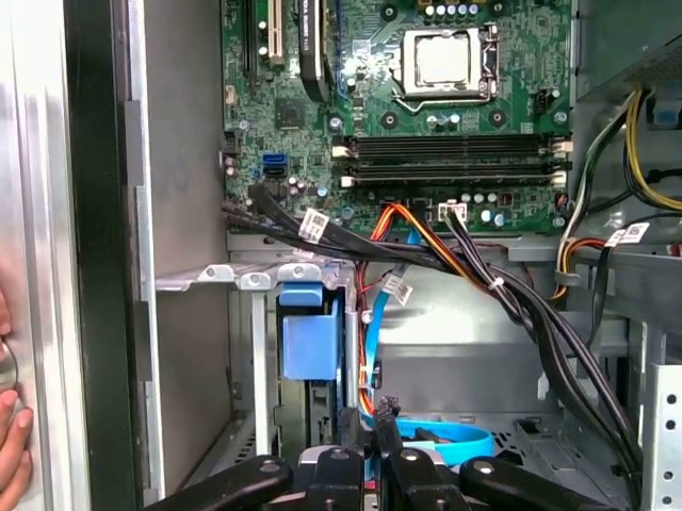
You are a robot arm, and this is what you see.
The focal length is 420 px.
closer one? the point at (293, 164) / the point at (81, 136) the point at (81, 136)
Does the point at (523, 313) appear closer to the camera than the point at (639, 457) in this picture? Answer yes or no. no
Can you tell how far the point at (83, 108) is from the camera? 0.153 m
